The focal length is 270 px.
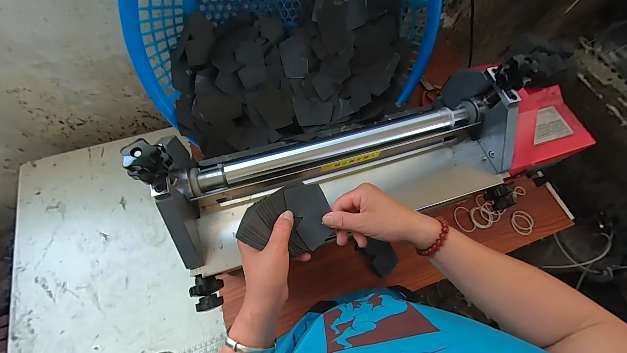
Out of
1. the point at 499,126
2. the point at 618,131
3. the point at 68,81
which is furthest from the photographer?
the point at 618,131

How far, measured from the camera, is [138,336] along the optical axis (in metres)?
0.51

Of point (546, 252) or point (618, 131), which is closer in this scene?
point (618, 131)

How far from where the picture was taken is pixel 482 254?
0.32m

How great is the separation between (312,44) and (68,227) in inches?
25.65

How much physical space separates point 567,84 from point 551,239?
2.004 feet

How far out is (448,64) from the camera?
0.86 m

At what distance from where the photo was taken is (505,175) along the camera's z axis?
46.8 centimetres

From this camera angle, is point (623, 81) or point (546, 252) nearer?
point (623, 81)

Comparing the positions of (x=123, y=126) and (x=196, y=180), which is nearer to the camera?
(x=196, y=180)

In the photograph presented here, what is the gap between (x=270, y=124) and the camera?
592 mm

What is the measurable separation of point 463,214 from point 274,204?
1.650 ft

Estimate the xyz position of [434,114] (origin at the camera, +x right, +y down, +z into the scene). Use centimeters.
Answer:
(20.5, -10.6, 45.7)

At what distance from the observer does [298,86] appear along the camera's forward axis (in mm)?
587

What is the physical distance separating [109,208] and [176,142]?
1.079ft

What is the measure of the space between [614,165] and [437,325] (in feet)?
3.23

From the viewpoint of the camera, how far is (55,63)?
53.6 centimetres

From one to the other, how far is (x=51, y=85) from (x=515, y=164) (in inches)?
37.73

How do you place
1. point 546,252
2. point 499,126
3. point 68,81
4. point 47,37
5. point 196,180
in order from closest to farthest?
point 196,180 → point 499,126 → point 47,37 → point 68,81 → point 546,252

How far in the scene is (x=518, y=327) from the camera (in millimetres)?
296

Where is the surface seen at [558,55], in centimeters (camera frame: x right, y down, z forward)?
(44.1, -21.7, 48.3)

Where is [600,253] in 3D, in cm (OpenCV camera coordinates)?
(101.7, 27.4, 95.4)

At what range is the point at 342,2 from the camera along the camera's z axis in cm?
54.1
